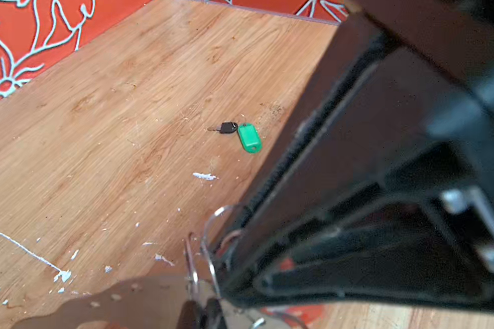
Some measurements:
Query: Quick one: lateral offset from the jaws to the green-tagged key, in inches?
Result: 2.6 inches right
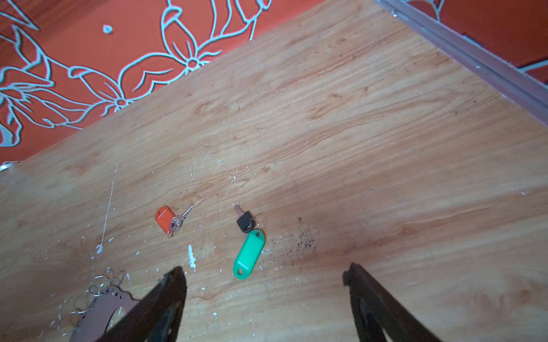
Query: Quick one: lateral offset from the jaws to the green tag, in inches?
Result: 0.8 inches left
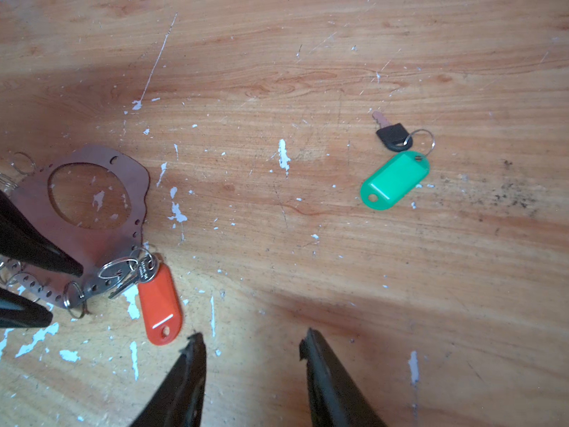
Query: Quick one: lateral offset from the jaws to the green tagged key located at (405, 169), in inches?
Result: 3.7 inches right
